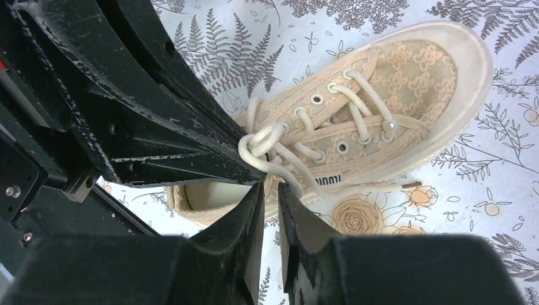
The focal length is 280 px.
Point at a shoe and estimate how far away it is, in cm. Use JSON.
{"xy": [363, 122], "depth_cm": 17.5}
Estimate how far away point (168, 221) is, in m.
0.27
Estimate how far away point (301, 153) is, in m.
0.18
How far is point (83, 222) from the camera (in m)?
0.29
